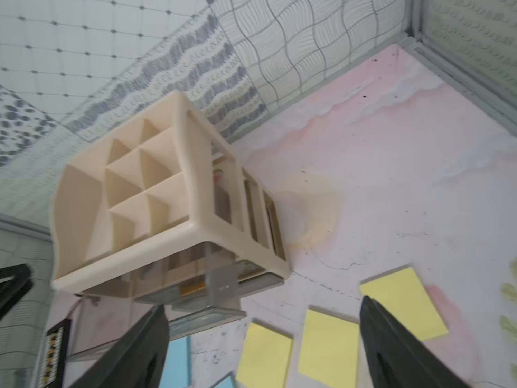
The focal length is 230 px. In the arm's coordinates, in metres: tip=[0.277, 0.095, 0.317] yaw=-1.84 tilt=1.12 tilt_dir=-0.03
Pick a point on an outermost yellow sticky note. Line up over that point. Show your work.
Outermost yellow sticky note: at (267, 346)
Where the gripper would land: (361, 342)
Error right in the picture ≈ -0.140 m
Error up in the picture ≈ -0.003 m
Picture right, in the arm's axes = (cos(yaw), sin(yaw)) = (cos(-1.84), sin(-1.84)) = (-0.266, -0.964)
Picture up, in the arm's axes = (-sin(yaw), cos(yaw)) = (0.964, -0.266)
Move = error right · picture right + error up · picture up = -0.140 · (-0.266, -0.964) + (-0.003) · (0.964, -0.266) = (0.034, 0.136) m
Target = tip + move = (0.277, 0.095) + (0.034, 0.136) = (0.311, 0.231) m
Distance to move = √(0.034² + 0.136²) = 0.140 m
Already lined up (within 0.02 m)? 0.140 ≥ 0.02, so no
